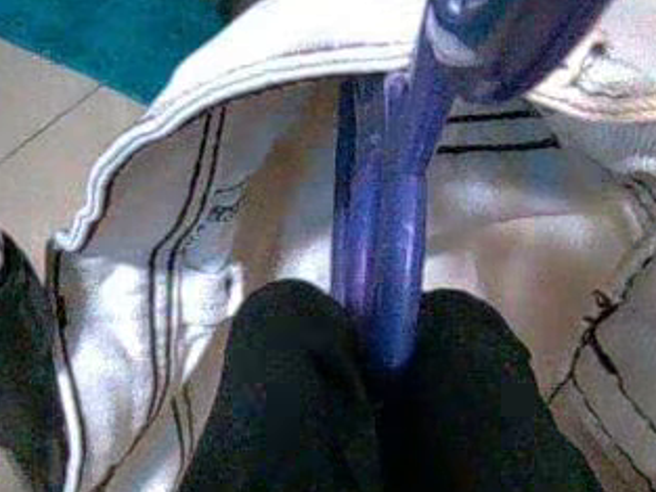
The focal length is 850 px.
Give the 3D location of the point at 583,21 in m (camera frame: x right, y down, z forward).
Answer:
(0.019, -0.017, 0.065)

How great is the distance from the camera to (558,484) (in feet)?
0.212

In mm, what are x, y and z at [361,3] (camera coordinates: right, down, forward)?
(4, -31, 109)

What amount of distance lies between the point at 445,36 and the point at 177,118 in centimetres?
6.2

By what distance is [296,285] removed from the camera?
8.6 cm

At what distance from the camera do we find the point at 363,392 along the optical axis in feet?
0.245

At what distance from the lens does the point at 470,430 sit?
69 mm

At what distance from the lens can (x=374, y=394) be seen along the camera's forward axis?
0.081 metres

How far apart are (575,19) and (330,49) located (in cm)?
4.4

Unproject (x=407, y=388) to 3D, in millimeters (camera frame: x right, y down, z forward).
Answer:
(7, 13, 78)

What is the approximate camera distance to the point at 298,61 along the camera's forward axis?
106 millimetres

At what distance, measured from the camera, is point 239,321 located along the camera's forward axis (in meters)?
0.082

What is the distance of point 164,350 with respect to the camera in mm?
177

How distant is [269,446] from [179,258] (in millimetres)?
103

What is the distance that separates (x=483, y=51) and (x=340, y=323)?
0.092 feet

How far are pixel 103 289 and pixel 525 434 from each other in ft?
0.388

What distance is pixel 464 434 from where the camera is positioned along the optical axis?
0.227 ft
